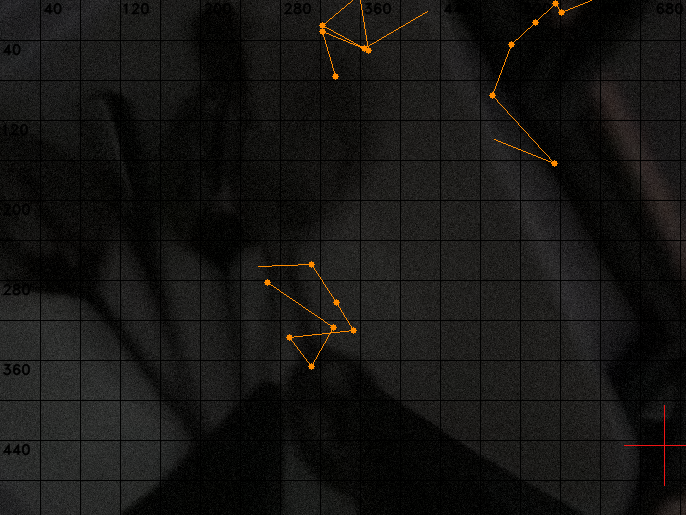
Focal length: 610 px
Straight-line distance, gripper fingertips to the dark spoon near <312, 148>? 4.8 in
